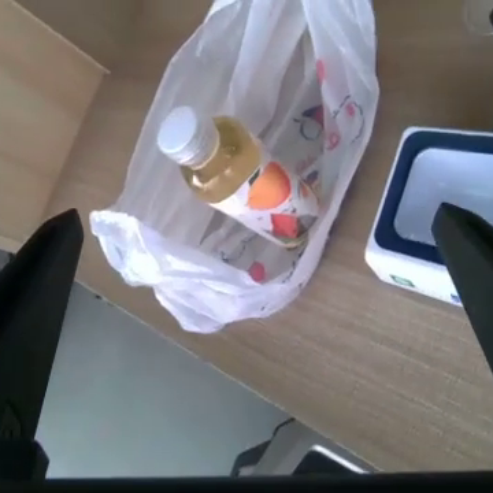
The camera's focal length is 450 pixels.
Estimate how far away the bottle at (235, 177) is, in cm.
35.3
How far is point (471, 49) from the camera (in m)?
0.431
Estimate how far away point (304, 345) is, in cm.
42.2
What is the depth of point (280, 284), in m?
0.387
